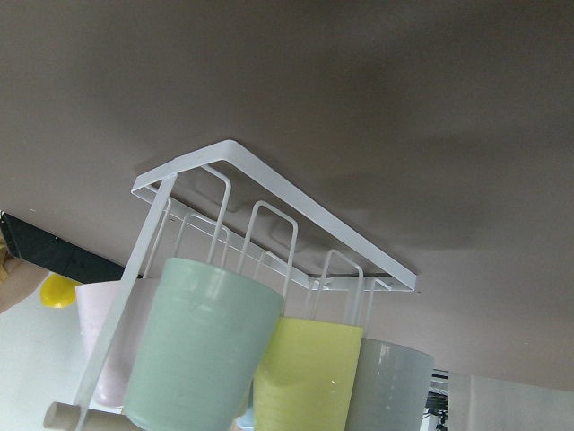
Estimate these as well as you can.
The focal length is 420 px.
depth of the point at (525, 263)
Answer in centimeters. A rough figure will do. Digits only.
30

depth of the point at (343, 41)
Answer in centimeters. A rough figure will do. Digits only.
17

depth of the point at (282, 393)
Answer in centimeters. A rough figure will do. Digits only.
25

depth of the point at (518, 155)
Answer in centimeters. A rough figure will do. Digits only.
20

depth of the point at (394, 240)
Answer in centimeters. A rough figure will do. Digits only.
32

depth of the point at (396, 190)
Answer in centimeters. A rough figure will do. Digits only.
26

